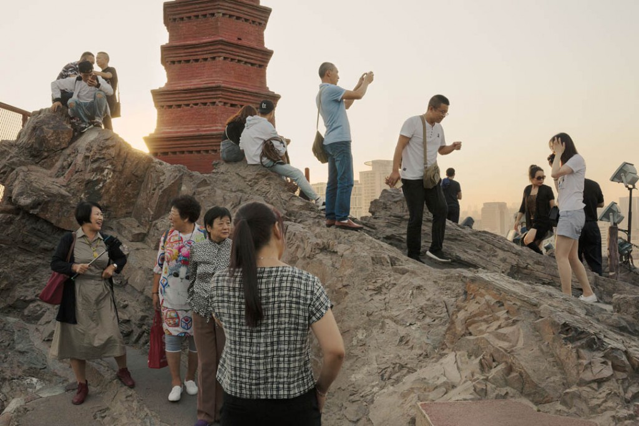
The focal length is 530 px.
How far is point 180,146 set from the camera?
38.3ft

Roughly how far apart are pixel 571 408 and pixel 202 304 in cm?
277

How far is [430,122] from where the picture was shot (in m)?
6.14

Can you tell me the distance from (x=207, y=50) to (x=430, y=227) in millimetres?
6791

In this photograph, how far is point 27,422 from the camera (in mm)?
4879

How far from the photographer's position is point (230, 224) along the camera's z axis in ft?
15.8

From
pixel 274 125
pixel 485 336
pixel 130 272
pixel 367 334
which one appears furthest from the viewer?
pixel 274 125

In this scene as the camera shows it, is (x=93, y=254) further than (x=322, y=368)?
Yes

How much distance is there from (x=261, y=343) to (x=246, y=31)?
11.2 m

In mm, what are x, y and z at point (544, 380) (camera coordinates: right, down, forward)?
(1506, 1120, 3520)

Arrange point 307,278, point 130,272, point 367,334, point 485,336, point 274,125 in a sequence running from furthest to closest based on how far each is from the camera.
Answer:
point 274,125 > point 130,272 > point 367,334 > point 485,336 > point 307,278

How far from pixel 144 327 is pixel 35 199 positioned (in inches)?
101

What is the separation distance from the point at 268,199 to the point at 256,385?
5.59 metres

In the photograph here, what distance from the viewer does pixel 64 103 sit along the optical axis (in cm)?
888

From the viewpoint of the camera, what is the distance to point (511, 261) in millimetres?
7645

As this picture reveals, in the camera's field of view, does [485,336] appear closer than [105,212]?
Yes

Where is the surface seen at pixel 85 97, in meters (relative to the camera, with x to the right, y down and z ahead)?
(-3.89, -1.92, 8.73)

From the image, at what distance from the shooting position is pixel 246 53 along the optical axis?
39.9 ft

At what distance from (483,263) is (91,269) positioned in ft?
16.5

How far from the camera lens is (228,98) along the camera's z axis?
11664 mm

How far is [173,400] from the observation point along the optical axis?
16.2 feet

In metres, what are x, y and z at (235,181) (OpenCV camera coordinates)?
(-1.31, -0.49, 8.20)

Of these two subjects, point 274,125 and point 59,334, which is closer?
point 59,334
